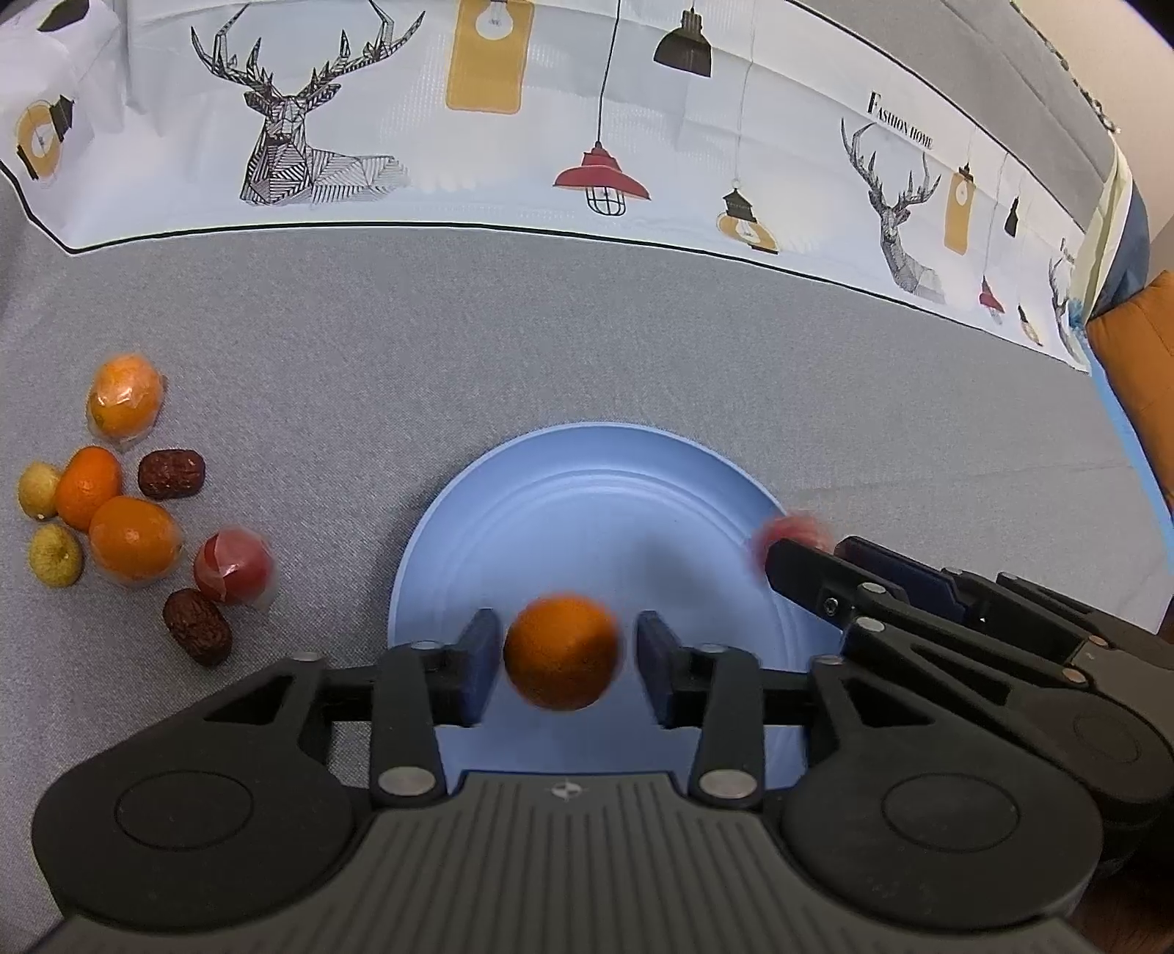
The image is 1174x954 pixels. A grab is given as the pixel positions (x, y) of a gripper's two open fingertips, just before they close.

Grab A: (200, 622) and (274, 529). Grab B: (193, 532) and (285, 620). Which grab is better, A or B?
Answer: B

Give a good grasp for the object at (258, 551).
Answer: [[145, 638], [305, 552]]

